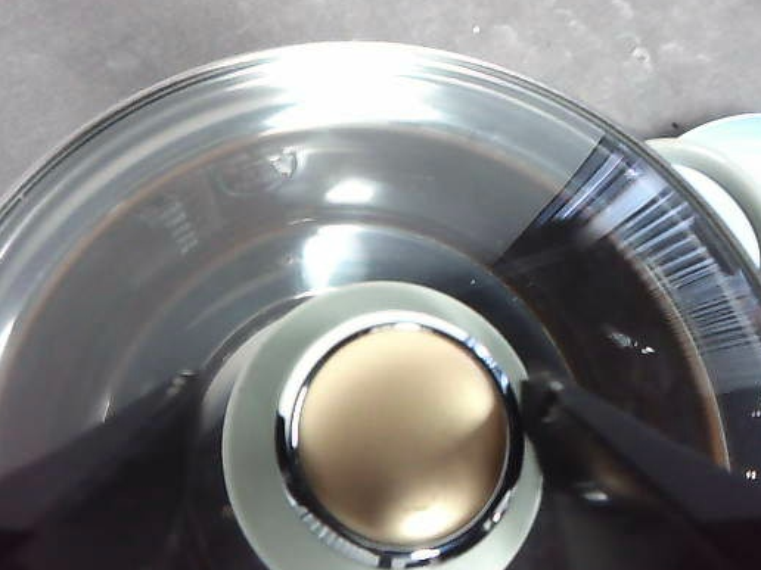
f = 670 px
the knob at pixel (391, 442) lateral position vs fingertips - right: 0.5 cm
